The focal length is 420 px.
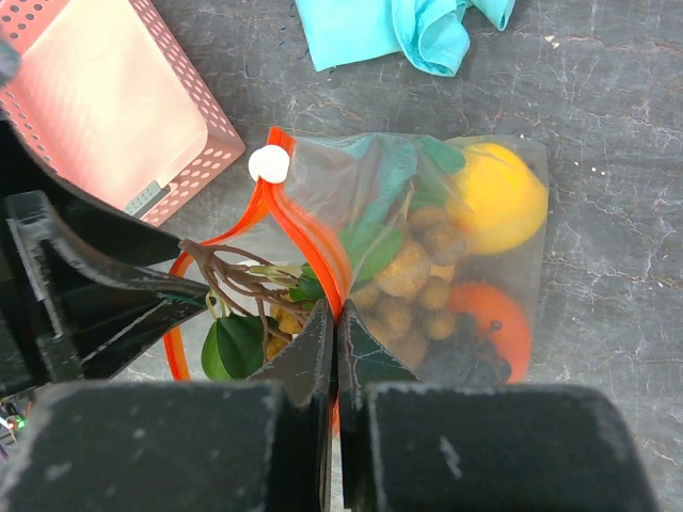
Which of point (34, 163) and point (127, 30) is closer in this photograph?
point (34, 163)

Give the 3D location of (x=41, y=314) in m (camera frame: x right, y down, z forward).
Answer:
(-0.116, 0.022, 0.159)

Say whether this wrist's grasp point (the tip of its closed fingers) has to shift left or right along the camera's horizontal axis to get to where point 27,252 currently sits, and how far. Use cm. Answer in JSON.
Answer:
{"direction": "left", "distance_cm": 10.3}

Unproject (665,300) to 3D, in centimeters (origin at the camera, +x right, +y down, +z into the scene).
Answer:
(25.0, 3.3, 31.8)

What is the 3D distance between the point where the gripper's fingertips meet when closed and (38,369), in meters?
0.127

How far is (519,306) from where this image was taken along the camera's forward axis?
1.116ft

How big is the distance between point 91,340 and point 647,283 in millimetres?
376

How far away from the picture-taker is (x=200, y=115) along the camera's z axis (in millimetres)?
325

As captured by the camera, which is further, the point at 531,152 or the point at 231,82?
the point at 231,82

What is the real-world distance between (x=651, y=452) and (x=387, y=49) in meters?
0.389

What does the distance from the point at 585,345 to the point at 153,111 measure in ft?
1.510

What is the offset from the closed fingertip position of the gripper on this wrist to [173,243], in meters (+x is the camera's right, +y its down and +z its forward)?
(-0.101, -0.025, 0.104)

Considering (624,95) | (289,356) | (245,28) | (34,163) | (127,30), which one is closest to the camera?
(289,356)

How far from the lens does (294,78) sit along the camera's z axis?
39.0cm

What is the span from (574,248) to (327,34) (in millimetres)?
268

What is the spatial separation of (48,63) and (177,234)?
0.247m

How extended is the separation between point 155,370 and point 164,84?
0.991 ft

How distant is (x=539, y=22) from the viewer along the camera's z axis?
0.331 metres

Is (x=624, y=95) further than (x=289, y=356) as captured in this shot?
Yes

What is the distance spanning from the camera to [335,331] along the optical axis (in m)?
0.118

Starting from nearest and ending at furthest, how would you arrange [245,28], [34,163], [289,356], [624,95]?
1. [289,356]
2. [34,163]
3. [624,95]
4. [245,28]

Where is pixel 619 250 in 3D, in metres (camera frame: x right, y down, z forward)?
(0.219, -0.006, 0.325)

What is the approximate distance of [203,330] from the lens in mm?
433

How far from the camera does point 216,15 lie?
40.9cm

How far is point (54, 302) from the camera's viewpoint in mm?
154

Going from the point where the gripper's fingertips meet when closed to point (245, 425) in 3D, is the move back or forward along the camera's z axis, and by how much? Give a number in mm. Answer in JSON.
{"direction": "back", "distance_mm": 117}

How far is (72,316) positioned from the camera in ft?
0.556
